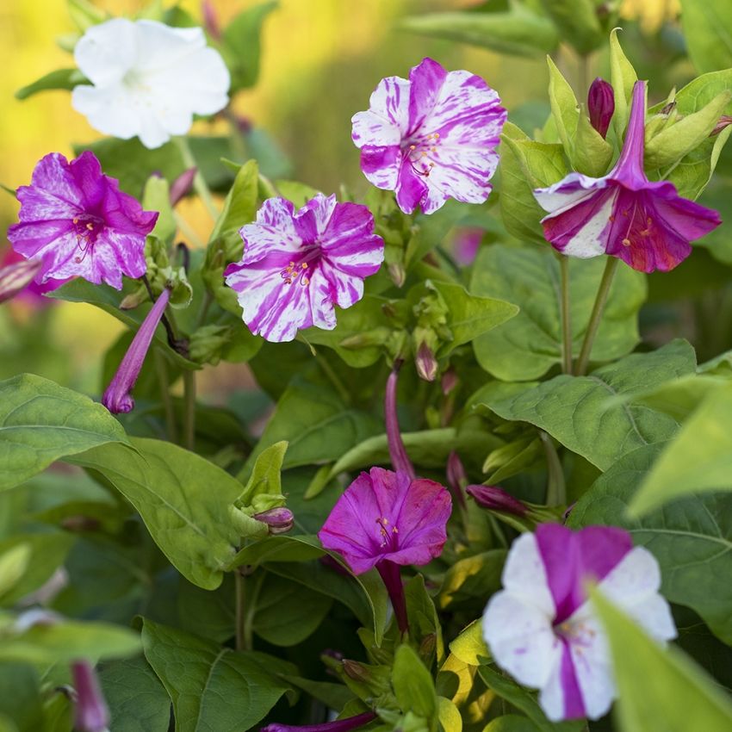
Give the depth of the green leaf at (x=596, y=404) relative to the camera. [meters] 0.258 m
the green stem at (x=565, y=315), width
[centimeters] 0.2 cm
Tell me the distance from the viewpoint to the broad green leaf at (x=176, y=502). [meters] 0.268 m
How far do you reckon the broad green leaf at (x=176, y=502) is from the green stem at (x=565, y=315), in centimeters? 8.1 cm
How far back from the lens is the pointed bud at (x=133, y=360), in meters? 0.263 m
